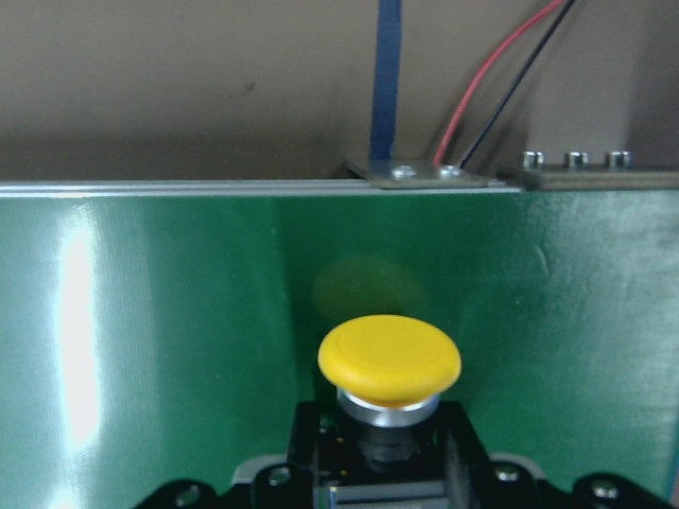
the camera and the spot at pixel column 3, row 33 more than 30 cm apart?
nope
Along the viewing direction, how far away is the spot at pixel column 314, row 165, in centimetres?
about 21.0 cm
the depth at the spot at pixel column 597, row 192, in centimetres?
about 15.4 cm
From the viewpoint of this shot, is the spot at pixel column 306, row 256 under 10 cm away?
nope
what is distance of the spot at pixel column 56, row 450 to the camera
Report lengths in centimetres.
about 15.7 cm
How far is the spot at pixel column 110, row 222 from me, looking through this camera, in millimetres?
about 140 mm
